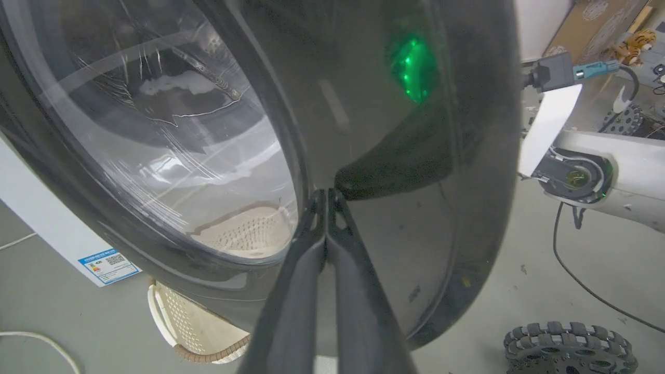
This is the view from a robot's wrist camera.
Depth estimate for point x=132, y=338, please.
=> 48.5 centimetres
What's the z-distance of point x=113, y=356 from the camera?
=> 45.9 centimetres
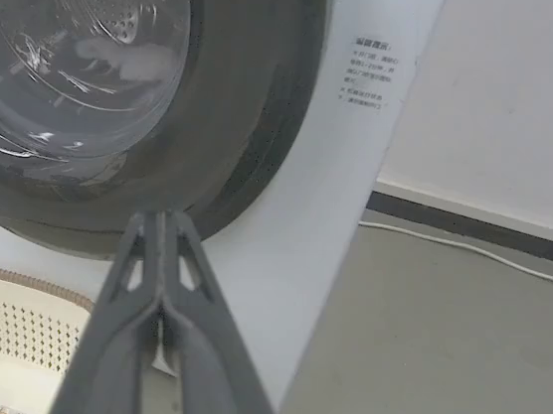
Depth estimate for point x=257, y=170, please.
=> 35.7 centimetres
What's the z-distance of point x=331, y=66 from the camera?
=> 35.5 centimetres
